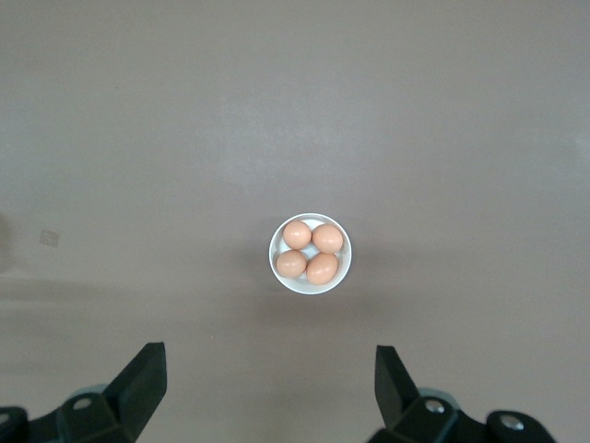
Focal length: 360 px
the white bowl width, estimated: 12.0 centimetres.
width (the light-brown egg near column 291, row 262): 4.3 centimetres.
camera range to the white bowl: 52.9 centimetres.
